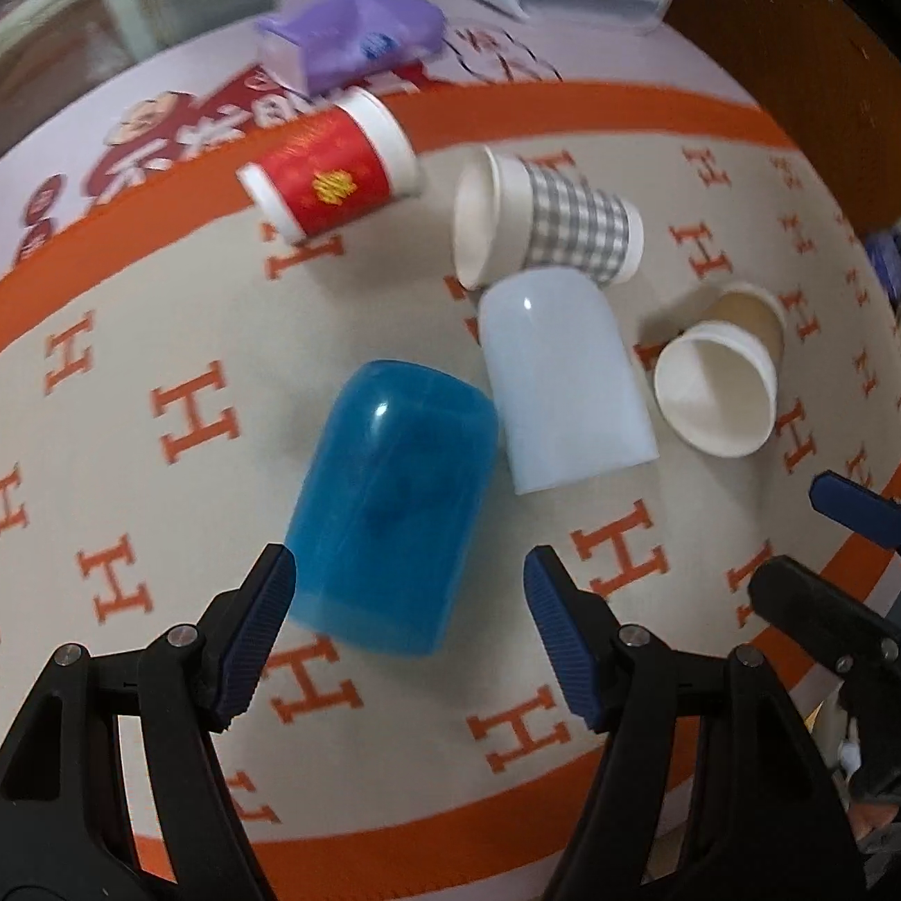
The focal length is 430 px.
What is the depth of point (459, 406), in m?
0.16
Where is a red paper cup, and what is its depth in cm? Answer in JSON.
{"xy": [351, 161], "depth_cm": 17.7}
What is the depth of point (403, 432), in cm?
15.5
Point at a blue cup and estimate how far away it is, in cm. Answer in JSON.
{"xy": [385, 514], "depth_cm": 15.2}
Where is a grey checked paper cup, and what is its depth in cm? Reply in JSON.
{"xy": [520, 214], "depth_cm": 16.1}
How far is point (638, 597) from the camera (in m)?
0.20
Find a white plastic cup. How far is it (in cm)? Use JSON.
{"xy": [574, 417], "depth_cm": 15.5}
